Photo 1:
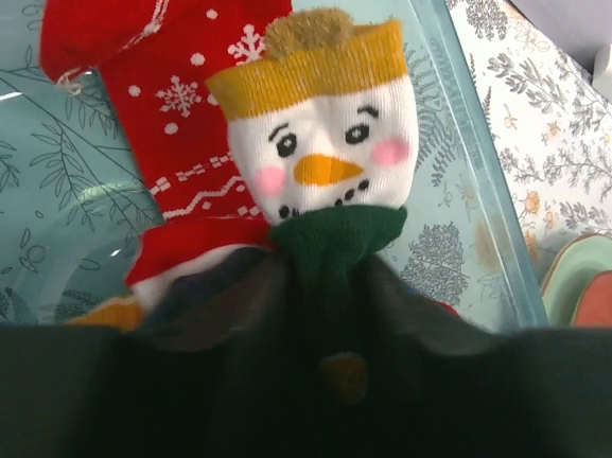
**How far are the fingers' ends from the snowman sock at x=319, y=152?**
5.0 cm.

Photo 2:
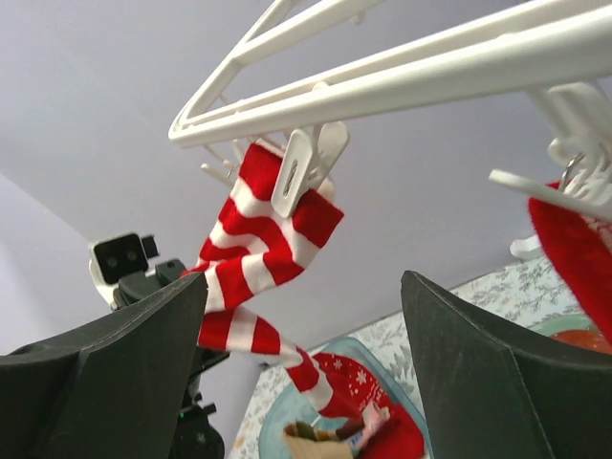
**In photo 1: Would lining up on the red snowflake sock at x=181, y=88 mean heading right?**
No.

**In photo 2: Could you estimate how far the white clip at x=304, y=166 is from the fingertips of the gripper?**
5.6 cm.

